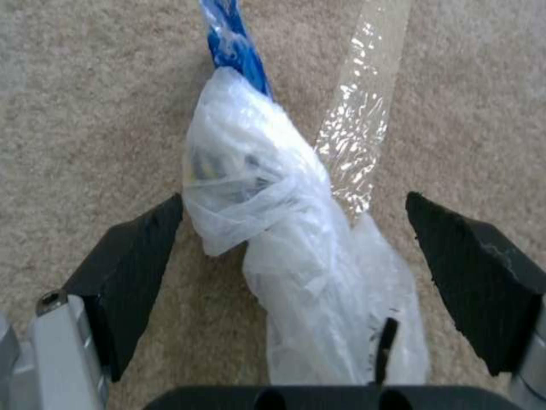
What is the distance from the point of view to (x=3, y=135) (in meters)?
0.15

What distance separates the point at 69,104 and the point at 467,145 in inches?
10.31

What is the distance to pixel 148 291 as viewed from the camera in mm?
91

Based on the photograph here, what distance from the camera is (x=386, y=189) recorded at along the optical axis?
0.571 feet

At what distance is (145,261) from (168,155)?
81mm

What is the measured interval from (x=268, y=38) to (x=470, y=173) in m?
0.16

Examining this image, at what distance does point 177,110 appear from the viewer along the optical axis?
0.17 m

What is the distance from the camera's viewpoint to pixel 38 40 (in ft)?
0.58

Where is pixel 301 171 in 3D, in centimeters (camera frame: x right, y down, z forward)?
(1.1, -0.9, 10.9)

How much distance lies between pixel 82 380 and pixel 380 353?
83 millimetres

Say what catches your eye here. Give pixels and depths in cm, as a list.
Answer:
- knotted white plastic bag (284, 228): 9.9 cm

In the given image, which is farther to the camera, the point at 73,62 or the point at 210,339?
the point at 73,62

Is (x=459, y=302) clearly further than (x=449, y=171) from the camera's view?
No

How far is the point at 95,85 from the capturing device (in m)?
0.17

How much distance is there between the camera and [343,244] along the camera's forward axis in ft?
0.33

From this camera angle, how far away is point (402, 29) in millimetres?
236

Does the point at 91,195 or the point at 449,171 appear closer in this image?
the point at 91,195

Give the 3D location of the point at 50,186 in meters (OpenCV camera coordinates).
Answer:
(-0.115, -0.007, 0.142)
